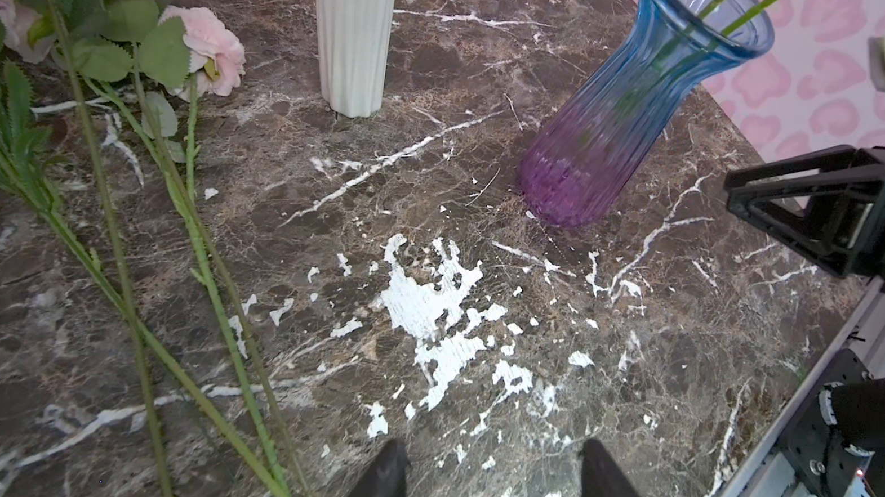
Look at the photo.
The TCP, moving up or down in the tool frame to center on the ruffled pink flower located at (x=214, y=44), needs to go 3.3 in up.
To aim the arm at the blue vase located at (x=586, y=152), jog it 3.3 in right and 0.1 in up.
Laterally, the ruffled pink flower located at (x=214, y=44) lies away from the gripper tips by 9.3 in left.
